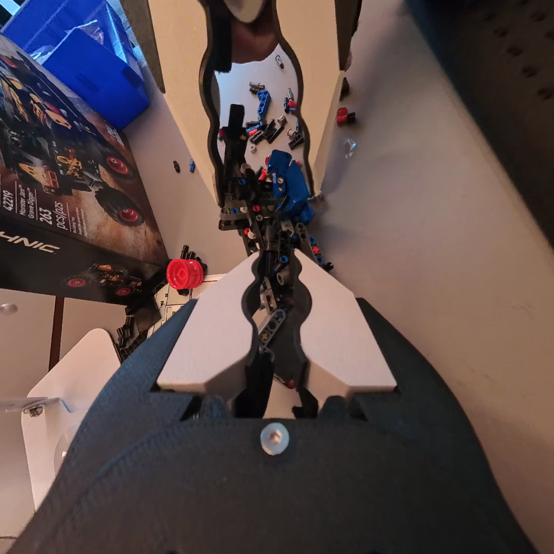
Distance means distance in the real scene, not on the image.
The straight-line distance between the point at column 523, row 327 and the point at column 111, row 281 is 331 millimetres.
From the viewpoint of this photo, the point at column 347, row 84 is 231 millimetres away.
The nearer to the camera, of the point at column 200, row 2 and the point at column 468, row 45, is the point at column 200, row 2.
